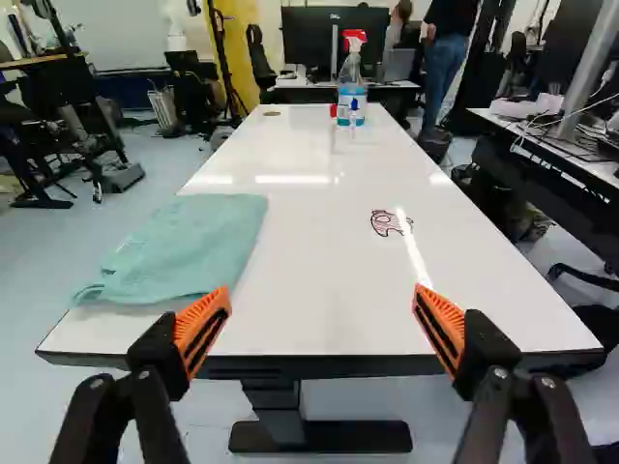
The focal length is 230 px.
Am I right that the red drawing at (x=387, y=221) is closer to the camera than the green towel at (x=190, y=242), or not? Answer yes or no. no
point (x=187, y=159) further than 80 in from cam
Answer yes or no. yes
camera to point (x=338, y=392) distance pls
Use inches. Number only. 34.1
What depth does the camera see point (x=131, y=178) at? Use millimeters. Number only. 2116
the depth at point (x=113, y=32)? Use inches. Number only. 129.0
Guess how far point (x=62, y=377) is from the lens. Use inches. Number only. 35.4
